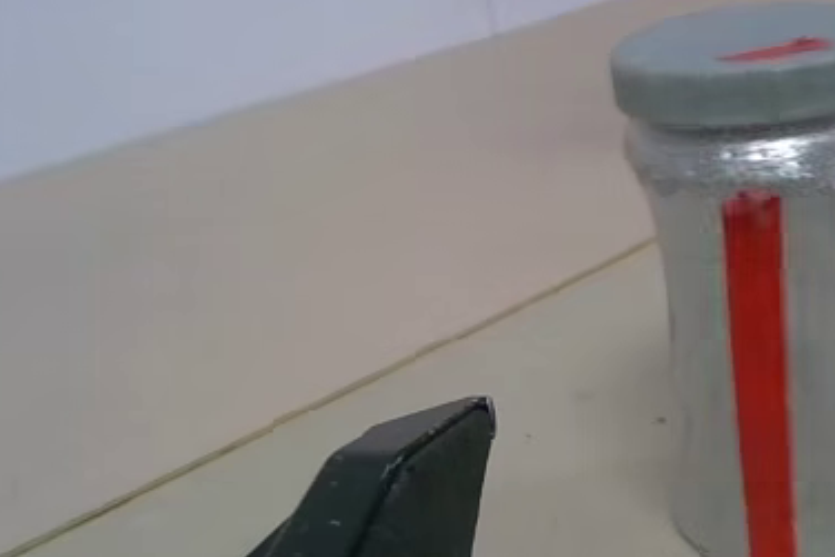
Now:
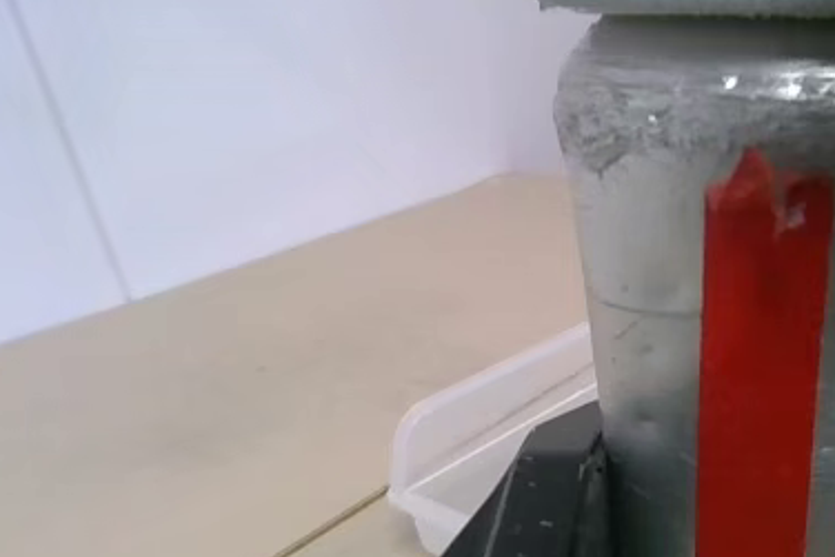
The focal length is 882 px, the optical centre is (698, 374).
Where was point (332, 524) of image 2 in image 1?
hidden
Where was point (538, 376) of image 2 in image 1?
out of view
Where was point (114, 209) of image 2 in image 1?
out of view
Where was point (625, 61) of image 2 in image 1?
moved
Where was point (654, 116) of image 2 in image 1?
moved
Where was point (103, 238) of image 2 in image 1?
out of view
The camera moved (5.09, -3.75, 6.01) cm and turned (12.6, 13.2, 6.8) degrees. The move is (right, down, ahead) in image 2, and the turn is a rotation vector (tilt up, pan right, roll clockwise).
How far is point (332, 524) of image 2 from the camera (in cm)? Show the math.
Same point in image 1: hidden, so can't triangulate
Depth ~ 29.8 cm
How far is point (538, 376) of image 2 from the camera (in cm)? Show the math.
Same point in image 1: out of view, so can't triangulate
Depth ~ 31.4 cm
